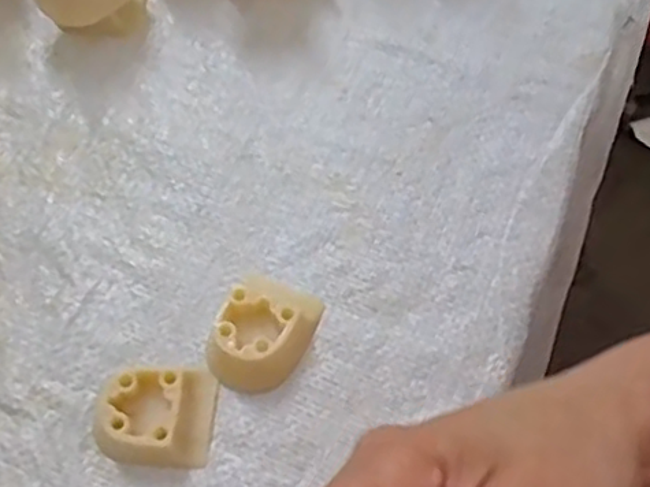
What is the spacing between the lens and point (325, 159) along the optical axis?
1.199 ft

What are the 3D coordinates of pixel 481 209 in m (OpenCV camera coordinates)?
(0.069, -0.015, 0.348)

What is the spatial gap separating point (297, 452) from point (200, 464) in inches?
1.47

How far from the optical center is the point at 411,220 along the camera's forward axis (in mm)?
348

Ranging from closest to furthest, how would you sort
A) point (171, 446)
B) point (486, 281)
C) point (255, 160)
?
point (171, 446), point (486, 281), point (255, 160)

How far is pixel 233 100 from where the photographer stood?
38.3cm

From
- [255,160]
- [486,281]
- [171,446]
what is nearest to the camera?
[171,446]

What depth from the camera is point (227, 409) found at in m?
0.317

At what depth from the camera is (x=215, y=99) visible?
1.258 feet

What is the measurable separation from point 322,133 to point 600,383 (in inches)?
7.60

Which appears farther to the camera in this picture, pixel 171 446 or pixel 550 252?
pixel 550 252

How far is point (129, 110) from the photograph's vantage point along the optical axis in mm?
383

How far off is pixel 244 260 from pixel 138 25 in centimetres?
14.7

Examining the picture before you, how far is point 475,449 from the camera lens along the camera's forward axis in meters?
0.194

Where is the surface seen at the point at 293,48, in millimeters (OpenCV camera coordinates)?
(-15, -96, 395)

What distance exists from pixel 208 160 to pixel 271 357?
0.105 meters

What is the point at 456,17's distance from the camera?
39.5cm

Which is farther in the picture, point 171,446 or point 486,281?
point 486,281

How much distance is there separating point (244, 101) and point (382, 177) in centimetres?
7.8

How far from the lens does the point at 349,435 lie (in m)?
0.308

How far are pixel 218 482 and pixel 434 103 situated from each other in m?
0.194

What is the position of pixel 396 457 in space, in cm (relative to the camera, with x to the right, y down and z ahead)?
(1.7, 5.1, 19.1)

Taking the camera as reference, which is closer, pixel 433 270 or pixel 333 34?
pixel 433 270
